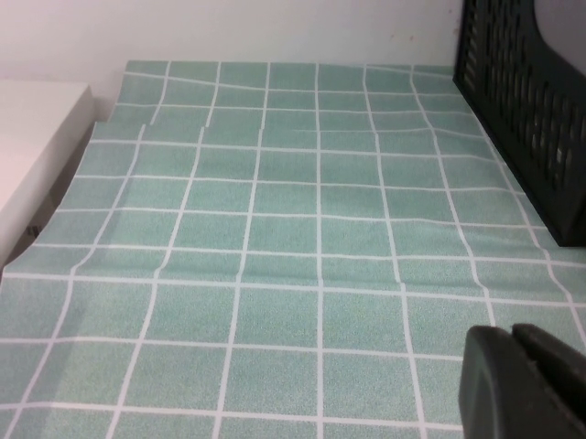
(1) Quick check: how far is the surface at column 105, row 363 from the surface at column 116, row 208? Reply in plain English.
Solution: Measured point to point, the surface at column 105, row 363 and the surface at column 116, row 208 are 13.6cm apart.
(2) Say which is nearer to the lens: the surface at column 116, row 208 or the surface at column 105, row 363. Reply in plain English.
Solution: Between the surface at column 116, row 208 and the surface at column 105, row 363, the one closer to the camera is the surface at column 105, row 363.
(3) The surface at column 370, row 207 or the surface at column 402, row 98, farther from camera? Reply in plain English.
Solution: Looking at the surface at column 370, row 207 and the surface at column 402, row 98, the one further back is the surface at column 402, row 98.
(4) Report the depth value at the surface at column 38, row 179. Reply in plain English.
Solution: The camera is separated from the surface at column 38, row 179 by 45.0cm.
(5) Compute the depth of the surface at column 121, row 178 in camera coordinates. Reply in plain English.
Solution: Judging by eye, the surface at column 121, row 178 is 43.2cm from the camera.
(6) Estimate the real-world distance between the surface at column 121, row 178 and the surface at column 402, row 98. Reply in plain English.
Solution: From the surface at column 121, row 178 to the surface at column 402, row 98 it is 27.9cm.
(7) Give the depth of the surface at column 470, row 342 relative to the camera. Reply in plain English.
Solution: The distance between the lens and the surface at column 470, row 342 is 11.2cm.
